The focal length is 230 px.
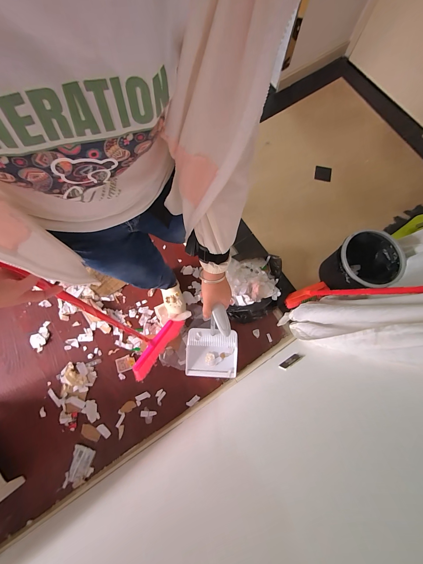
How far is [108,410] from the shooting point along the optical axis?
3.677ft

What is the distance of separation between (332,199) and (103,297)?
1510 mm

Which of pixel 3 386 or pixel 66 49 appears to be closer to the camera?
pixel 66 49

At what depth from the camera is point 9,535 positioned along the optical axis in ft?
3.201

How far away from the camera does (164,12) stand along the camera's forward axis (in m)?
0.163

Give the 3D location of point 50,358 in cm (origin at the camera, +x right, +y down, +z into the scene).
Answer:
(-81.6, 38.7, 118.5)

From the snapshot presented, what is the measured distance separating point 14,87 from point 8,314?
55.96 inches

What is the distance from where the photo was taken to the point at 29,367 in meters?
1.172

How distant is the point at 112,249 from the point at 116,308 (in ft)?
2.545

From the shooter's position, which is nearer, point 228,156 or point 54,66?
point 54,66

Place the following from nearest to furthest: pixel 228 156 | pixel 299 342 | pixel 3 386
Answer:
pixel 228 156 < pixel 299 342 < pixel 3 386

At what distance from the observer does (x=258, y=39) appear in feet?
0.610

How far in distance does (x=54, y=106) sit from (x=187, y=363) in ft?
3.601

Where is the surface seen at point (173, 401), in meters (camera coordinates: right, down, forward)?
(-0.185, 0.580, 1.137)

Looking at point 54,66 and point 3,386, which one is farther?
point 3,386

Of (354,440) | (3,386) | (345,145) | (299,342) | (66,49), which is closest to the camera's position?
(66,49)

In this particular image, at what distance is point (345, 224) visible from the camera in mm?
1437

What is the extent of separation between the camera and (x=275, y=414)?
857mm

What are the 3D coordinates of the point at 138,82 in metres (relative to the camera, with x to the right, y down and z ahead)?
(-0.059, -0.160, 0.187)

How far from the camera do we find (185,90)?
0.735 ft

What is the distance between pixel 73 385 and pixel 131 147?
4.108ft

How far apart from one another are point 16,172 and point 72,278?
224 mm

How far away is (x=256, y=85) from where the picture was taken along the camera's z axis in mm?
210
